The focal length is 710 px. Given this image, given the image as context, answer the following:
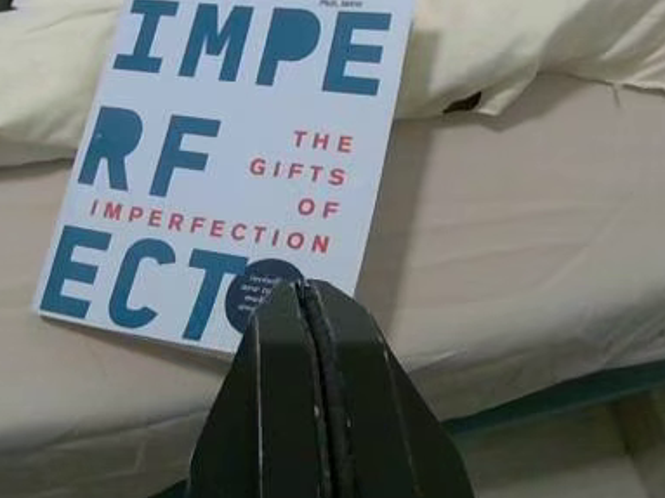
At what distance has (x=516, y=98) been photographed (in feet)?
1.269

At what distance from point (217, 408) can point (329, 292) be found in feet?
0.082

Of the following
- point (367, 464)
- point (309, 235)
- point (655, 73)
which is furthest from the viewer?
point (655, 73)

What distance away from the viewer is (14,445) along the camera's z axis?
0.923 feet

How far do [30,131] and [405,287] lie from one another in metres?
0.186

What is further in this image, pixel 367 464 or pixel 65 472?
pixel 65 472

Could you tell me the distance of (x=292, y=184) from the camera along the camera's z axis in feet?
0.947

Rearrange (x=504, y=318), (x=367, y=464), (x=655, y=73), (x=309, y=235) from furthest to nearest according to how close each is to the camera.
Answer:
(x=655, y=73) > (x=504, y=318) > (x=309, y=235) > (x=367, y=464)

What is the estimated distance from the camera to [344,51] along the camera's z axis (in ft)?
1.004

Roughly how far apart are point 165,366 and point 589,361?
0.776 feet

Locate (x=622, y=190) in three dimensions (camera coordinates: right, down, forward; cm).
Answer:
(15.1, -3.2, 39.0)

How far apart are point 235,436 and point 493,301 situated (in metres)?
0.287

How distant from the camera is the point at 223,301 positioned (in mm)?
274

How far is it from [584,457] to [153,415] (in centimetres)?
60.7

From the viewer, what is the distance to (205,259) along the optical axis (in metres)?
0.281

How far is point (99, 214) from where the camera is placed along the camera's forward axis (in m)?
0.292

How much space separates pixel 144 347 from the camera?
11.72 inches

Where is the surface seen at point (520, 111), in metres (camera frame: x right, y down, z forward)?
(0.099, -0.074, 0.386)

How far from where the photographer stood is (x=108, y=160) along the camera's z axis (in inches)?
11.77

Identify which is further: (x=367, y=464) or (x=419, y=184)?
(x=419, y=184)

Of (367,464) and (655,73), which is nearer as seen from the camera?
(367,464)

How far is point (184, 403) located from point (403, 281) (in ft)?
0.382

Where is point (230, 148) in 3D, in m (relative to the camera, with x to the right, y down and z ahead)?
(-0.044, -0.043, 0.296)
